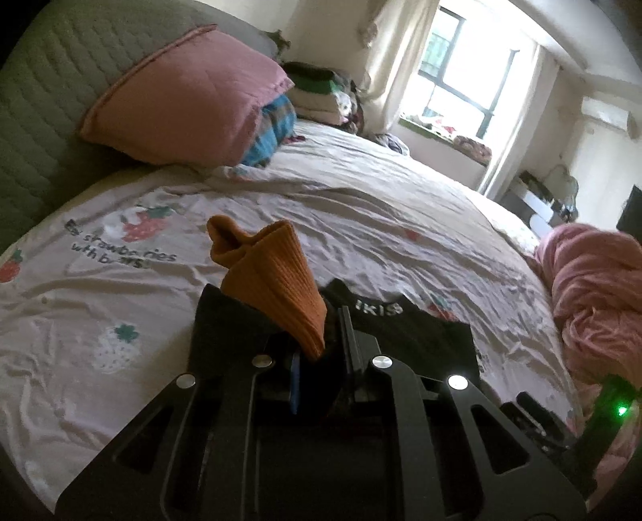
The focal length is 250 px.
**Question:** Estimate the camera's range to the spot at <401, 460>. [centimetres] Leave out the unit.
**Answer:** 3.9

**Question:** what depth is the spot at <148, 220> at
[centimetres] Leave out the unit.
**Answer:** 37.7

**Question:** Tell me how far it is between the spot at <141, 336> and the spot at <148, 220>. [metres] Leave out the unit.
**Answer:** 0.244

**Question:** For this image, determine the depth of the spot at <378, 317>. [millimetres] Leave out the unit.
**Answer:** 368

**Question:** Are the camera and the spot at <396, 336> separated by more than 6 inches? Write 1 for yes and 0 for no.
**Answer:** 1

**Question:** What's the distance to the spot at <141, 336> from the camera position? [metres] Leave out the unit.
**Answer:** 0.228

